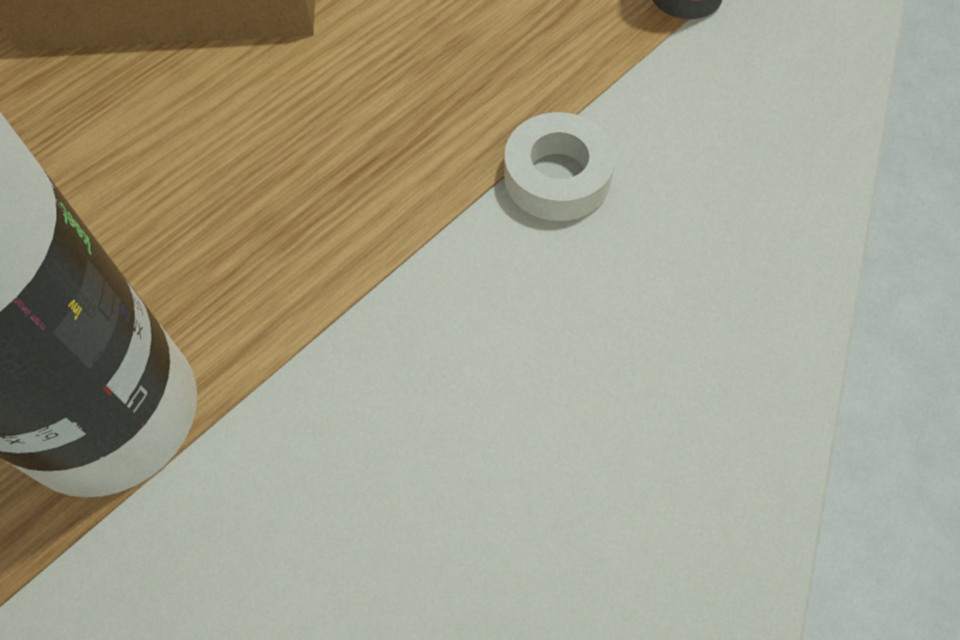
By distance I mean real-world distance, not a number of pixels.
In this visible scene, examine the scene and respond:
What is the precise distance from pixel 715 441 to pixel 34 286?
29.9 cm

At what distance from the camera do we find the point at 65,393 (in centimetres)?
31.9

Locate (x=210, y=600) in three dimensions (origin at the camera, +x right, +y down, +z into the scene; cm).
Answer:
(-12.0, 12.5, 38.1)

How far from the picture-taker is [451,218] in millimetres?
470

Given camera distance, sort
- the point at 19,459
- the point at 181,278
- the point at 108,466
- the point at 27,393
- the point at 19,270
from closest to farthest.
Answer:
1. the point at 19,270
2. the point at 27,393
3. the point at 19,459
4. the point at 108,466
5. the point at 181,278

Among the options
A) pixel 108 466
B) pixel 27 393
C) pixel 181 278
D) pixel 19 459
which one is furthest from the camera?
pixel 181 278

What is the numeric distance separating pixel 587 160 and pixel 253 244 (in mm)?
188

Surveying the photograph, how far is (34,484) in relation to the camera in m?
0.403

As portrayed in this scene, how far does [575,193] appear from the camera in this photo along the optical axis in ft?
1.487

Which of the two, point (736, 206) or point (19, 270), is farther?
point (736, 206)

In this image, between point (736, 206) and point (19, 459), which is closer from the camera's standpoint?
point (19, 459)

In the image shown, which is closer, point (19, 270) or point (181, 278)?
point (19, 270)

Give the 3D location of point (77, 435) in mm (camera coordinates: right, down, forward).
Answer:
(-161, 46, 343)

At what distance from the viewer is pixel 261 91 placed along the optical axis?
1.683 feet

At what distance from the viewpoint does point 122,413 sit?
0.355m

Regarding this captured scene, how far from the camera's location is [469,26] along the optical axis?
0.536 m

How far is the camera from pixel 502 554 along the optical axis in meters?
0.389

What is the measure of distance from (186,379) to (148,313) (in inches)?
1.88

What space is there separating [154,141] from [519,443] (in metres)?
0.277

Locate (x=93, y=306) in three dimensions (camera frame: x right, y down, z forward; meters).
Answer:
(-0.141, -0.005, 0.312)

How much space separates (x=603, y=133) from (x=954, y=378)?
1052 mm

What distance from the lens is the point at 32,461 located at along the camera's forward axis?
1.156 ft

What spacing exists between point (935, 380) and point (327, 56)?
1.112 m
